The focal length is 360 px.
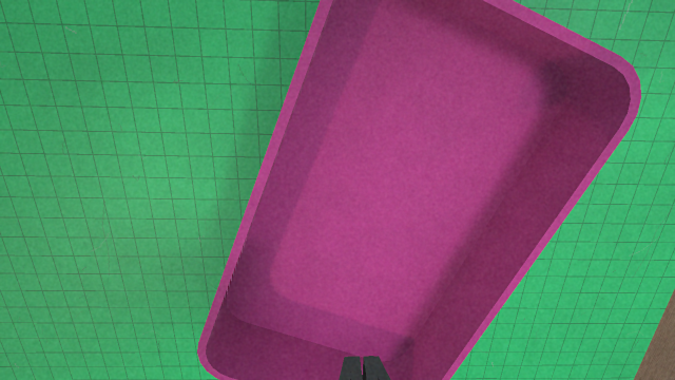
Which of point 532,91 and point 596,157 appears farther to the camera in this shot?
point 532,91

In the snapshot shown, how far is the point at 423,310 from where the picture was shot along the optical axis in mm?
233

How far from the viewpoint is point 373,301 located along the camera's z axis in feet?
0.753

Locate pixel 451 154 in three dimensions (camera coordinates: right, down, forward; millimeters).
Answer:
(61, -19, 194)

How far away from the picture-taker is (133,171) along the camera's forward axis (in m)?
0.196

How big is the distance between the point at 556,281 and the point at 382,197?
0.423ft

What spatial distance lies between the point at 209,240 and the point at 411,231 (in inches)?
4.66

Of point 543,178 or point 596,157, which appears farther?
point 543,178

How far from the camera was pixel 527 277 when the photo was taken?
0.752 feet

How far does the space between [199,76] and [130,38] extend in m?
0.035

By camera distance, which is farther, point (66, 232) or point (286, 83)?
point (66, 232)

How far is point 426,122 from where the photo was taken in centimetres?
18.7

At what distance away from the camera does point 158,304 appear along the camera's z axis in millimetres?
230

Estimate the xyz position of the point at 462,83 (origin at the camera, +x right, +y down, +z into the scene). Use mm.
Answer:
(62, -53, 181)

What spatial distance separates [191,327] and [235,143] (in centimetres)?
13.0

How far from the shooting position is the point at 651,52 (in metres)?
0.180

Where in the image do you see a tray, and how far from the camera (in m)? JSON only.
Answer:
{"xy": [411, 186], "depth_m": 0.201}

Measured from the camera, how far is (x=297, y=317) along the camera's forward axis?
23.3 cm
